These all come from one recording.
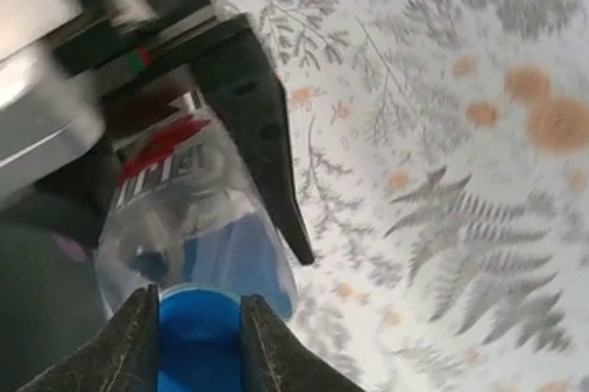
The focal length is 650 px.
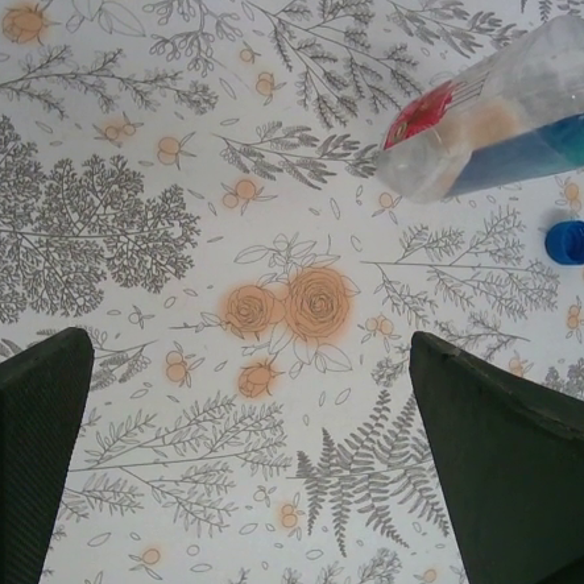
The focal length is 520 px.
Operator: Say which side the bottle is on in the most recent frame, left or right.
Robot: Right.
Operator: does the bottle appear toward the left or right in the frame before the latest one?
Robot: Left.
